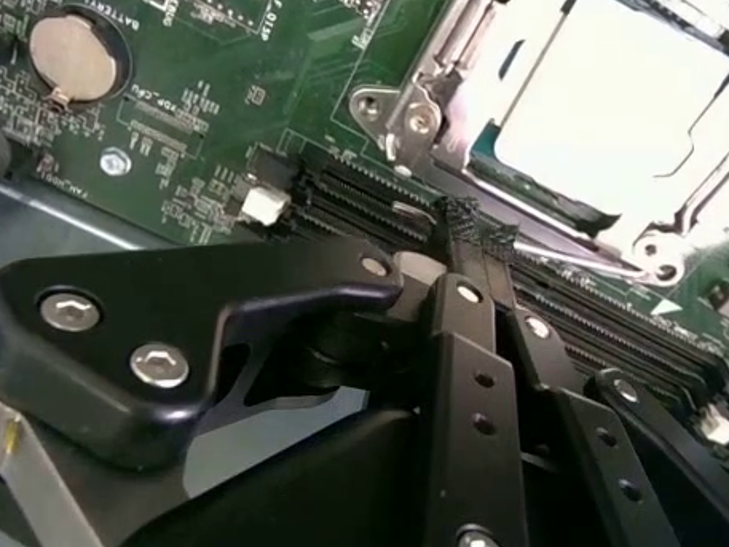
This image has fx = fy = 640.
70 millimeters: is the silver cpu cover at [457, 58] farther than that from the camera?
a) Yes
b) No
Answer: a) Yes
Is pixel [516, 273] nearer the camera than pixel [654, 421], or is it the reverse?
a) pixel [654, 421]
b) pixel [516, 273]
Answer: a) pixel [654, 421]
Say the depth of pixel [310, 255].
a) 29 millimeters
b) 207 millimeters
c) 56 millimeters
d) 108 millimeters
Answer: d) 108 millimeters
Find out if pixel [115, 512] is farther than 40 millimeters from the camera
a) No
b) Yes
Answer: b) Yes
